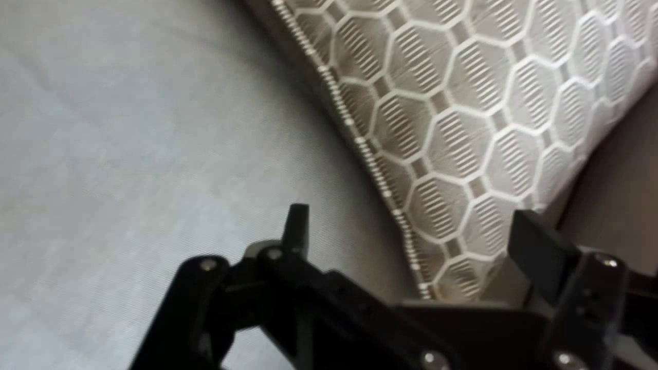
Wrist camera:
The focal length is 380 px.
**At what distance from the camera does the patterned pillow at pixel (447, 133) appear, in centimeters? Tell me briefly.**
The patterned pillow at pixel (447, 133) is at a depth of 27 cm.

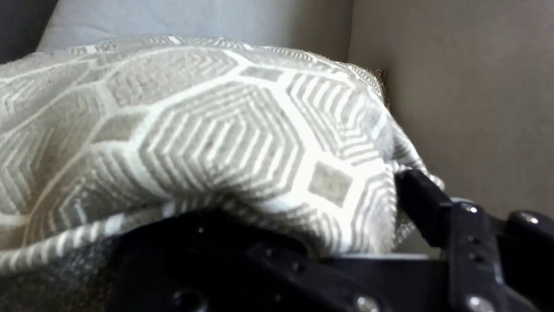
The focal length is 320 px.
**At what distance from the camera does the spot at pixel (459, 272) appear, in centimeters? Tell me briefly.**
The spot at pixel (459, 272) is at a depth of 8 cm.

